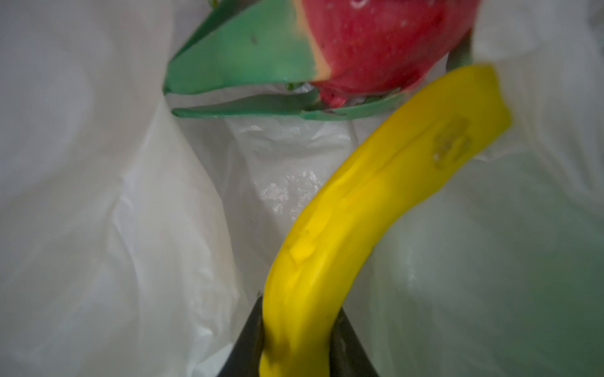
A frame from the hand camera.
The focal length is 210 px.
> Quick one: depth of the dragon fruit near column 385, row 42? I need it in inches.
2.6 in
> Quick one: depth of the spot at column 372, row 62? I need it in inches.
2.8 in
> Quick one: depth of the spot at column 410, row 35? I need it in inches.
2.5 in
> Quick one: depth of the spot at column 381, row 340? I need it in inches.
5.1 in
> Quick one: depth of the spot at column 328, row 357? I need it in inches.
2.9 in
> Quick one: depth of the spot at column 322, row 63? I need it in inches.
2.8 in
